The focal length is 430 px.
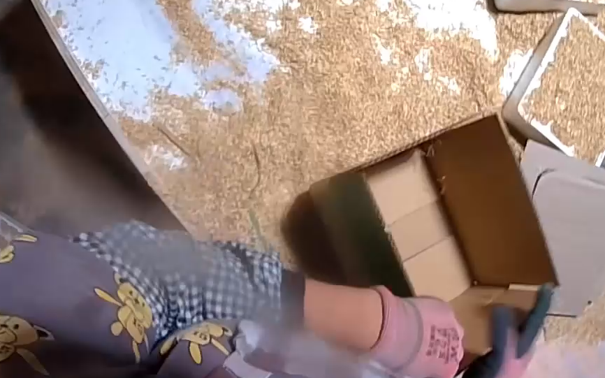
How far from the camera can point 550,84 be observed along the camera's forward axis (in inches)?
22.31

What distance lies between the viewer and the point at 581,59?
0.57 meters

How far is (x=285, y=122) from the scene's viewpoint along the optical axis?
2.016 feet

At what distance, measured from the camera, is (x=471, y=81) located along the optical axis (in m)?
0.62

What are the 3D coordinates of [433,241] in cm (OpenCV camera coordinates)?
(19.3, 8.3, 61.9)

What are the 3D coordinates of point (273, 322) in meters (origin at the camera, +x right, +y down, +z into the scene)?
(-0.025, 0.107, 0.331)

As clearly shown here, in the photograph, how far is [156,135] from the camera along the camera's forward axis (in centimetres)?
61.7

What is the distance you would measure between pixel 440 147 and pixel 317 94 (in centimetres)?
19.5

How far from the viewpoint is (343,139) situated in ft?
2.00

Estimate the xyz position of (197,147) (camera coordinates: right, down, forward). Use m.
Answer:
(-0.154, -0.056, 0.614)

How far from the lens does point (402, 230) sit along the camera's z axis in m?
0.63

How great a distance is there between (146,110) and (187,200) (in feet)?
0.50

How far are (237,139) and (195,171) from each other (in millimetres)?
78

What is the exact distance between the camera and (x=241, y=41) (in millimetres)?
624

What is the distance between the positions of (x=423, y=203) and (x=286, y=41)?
0.32 meters

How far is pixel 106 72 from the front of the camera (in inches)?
24.24
